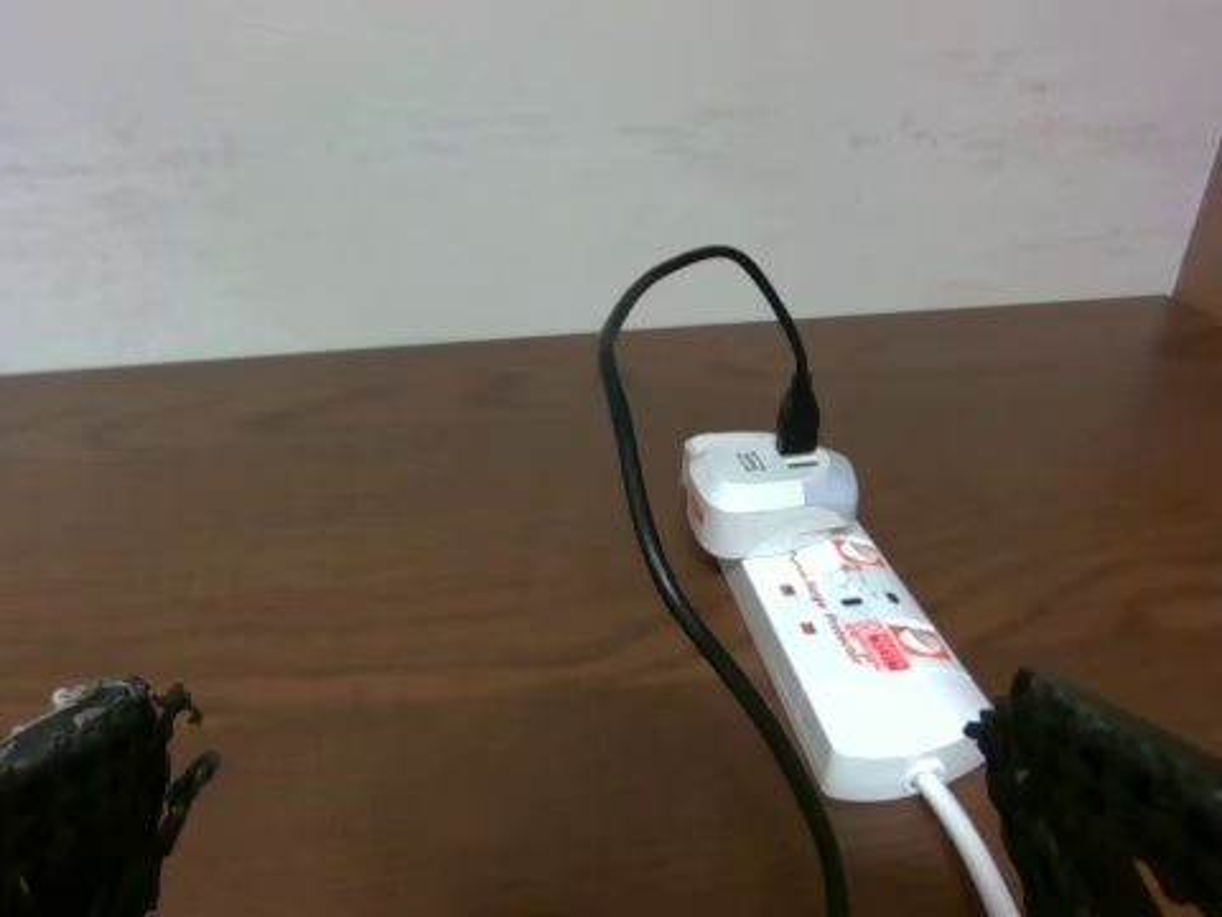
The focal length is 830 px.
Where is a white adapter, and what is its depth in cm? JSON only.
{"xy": [884, 699], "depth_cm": 28.5}
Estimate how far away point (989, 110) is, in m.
0.579
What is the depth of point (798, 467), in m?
0.352
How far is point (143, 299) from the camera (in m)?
0.582
